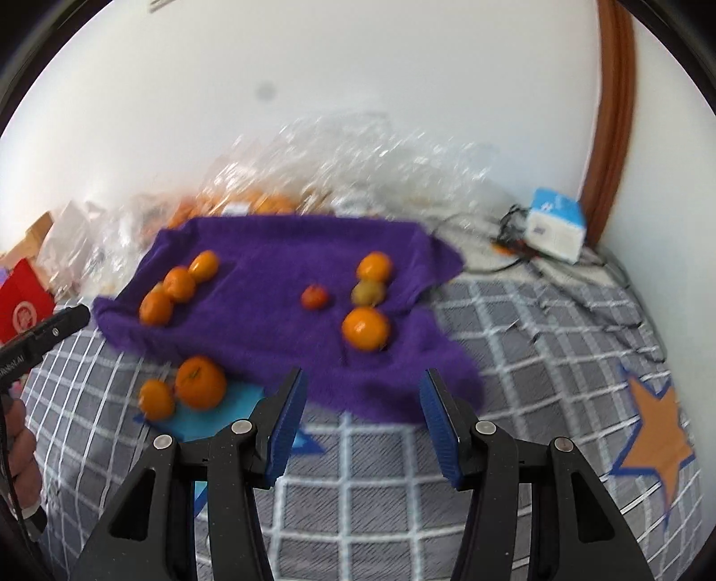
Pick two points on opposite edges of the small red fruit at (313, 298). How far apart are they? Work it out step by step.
True size ≈ 2.5 cm
Edge pixels: (304, 308), (324, 288)
Apparent size = √((324 - 304)² + (308 - 288)²) = 28 px
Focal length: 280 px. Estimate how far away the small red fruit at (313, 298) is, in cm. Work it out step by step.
Distance from the camera = focal length · true size / apparent size = 280 · 2.5 / 28 = 25.0 cm
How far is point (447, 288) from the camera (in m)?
0.276
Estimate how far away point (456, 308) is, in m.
0.256
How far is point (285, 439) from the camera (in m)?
0.075
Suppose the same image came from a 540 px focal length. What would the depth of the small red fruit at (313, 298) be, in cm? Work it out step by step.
Distance from the camera = focal length · true size / apparent size = 540 · 2.5 / 28 = 48.2 cm
